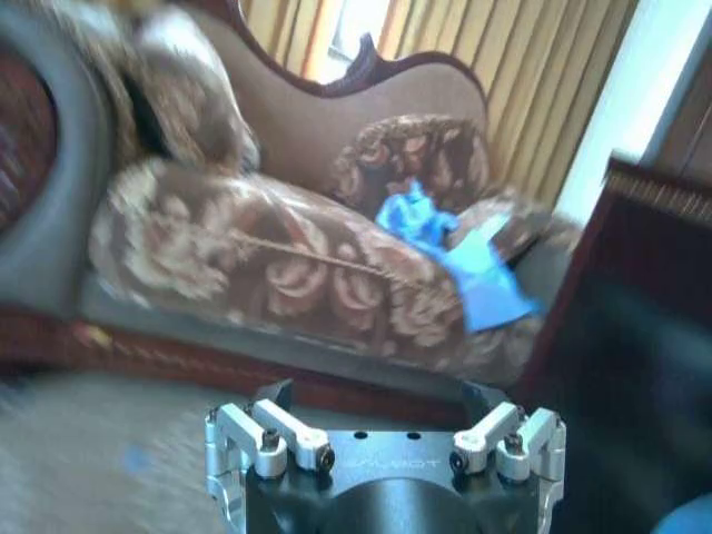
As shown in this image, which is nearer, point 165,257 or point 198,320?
point 165,257

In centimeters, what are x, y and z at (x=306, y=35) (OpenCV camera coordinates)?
(-32.0, -103.7, 213.1)

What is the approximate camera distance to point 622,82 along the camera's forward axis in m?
2.426

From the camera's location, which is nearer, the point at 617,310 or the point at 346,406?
the point at 617,310

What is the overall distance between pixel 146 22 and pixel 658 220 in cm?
130.1

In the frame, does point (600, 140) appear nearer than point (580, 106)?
Yes

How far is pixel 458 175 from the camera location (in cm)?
170.9

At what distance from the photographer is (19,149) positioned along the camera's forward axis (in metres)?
0.657

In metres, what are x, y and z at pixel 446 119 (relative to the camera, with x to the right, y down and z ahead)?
(0.400, -0.526, 1.690)

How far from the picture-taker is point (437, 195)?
1650 millimetres

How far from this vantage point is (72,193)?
708 millimetres

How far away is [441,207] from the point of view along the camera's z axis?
1660 mm

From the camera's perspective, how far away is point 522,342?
117.3 centimetres

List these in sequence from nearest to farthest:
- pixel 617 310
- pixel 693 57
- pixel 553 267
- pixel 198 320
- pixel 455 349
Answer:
pixel 617 310, pixel 198 320, pixel 455 349, pixel 553 267, pixel 693 57

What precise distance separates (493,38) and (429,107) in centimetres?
109.7

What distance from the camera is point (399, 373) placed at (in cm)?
111.4

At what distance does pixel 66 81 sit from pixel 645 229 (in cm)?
106.7

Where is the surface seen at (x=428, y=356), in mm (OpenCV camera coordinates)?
(191, 183, 1019)

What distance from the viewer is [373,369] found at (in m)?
1.080

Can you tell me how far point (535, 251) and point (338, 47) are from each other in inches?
62.36

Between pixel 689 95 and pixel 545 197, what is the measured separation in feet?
4.038

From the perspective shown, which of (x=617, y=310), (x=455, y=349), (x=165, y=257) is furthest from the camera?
(x=455, y=349)

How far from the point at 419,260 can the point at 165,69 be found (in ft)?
2.385
